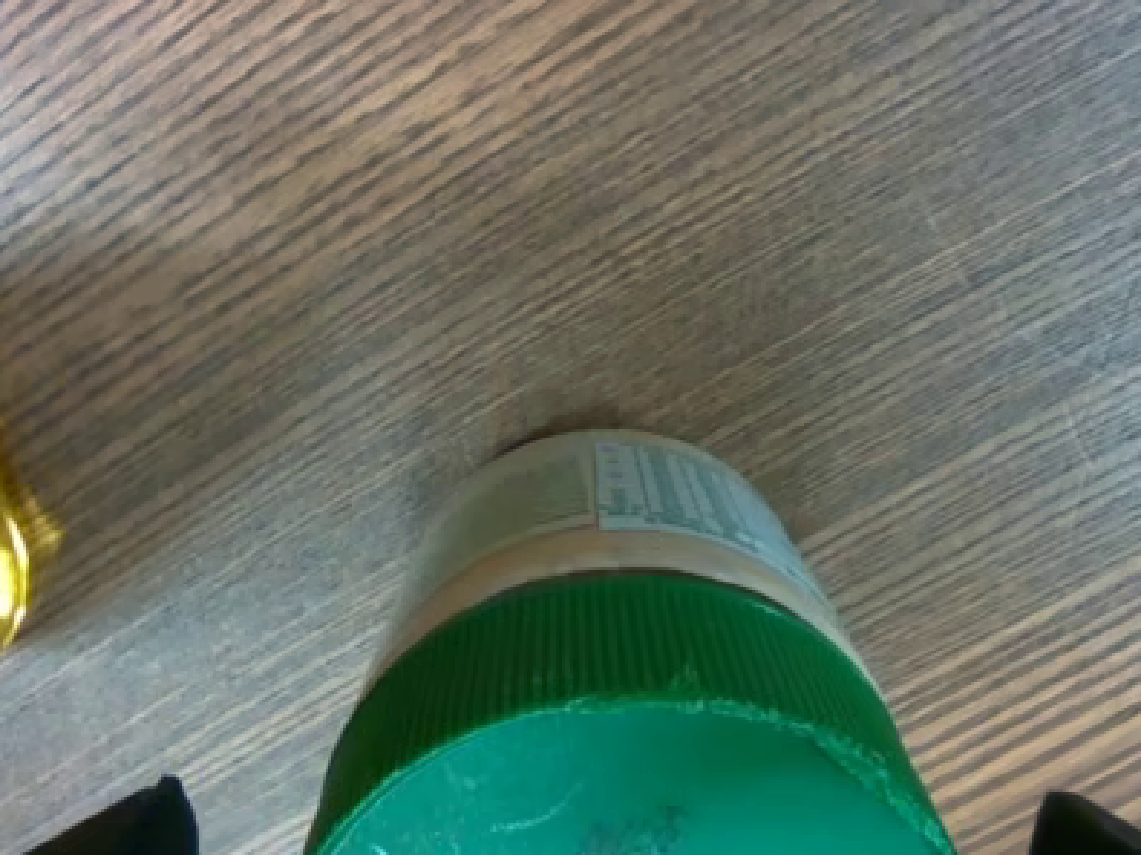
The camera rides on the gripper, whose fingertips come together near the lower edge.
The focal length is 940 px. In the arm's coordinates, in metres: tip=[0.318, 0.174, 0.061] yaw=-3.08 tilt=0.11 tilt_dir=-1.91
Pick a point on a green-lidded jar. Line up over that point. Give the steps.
Green-lidded jar: at (629, 830)
Spot straight below the gripper: (608, 835)
Offset right in the image ≈ 0.001 m
Offset up in the image ≈ 0.010 m
Image right, in the arm's axes = (cos(yaw), sin(yaw)) = (cos(-3.08), sin(-3.08)) = (-0.998, -0.062)
Image up, in the arm's axes = (-sin(yaw), cos(yaw)) = (0.062, -0.998)
Move = offset right · image right + offset up · image up = 0.001 · (-0.998, -0.062) + 0.010 · (0.062, -0.998) = (0.000, -0.010) m
Target = tip + move = (0.318, 0.174) + (0.000, -0.010) = (0.318, 0.164) m
Distance to move = √(0.000² + (-0.010)²) = 0.010 m
Lined up to begin with (within 0.02 m)? 0.010 < 0.02, so yes
